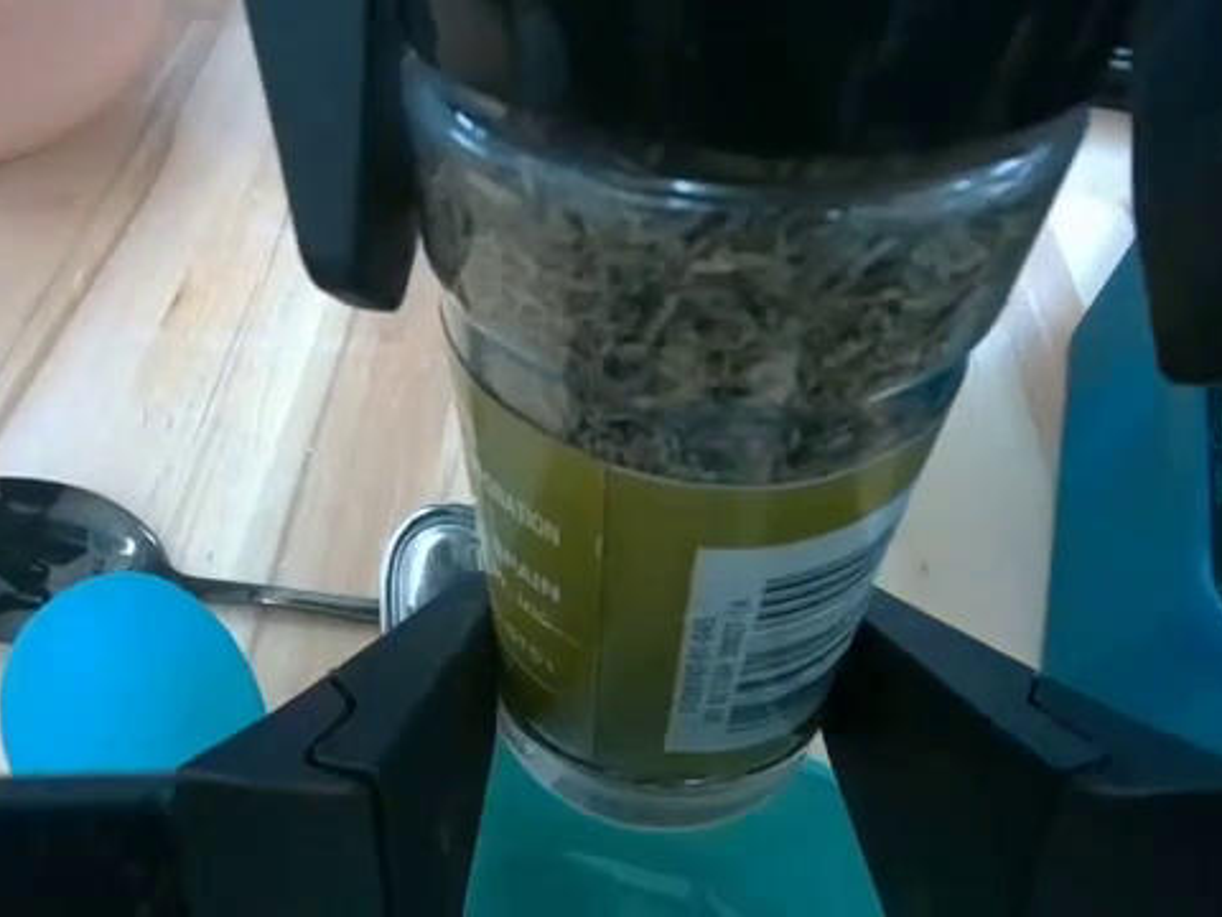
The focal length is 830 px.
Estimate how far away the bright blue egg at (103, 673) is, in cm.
13.1
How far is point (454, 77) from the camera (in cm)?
4.8
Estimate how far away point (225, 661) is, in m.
0.134
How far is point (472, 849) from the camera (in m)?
0.087
